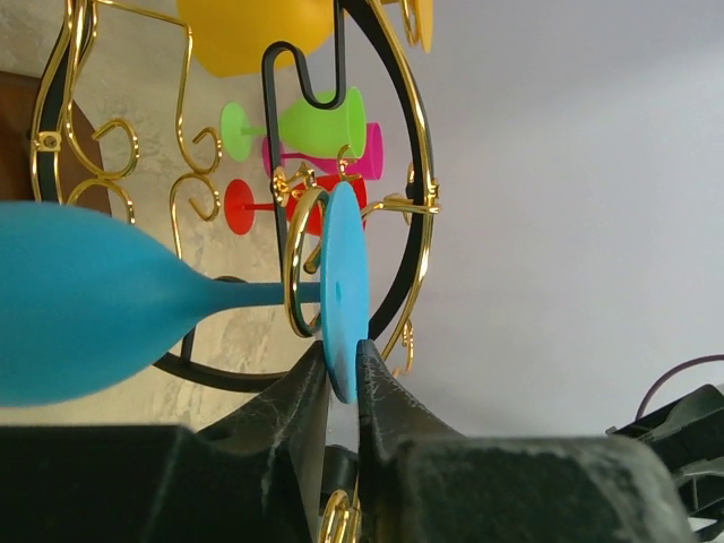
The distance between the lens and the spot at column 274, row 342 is 70 cm.
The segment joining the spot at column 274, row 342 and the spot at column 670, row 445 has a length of 53 cm.
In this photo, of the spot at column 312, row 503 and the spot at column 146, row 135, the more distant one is the spot at column 146, row 135.
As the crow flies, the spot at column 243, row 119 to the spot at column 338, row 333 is 54 cm.
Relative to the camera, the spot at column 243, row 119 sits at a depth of 59 cm.
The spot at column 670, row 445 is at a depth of 35 cm.
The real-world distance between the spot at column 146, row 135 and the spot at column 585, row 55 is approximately 67 cm.
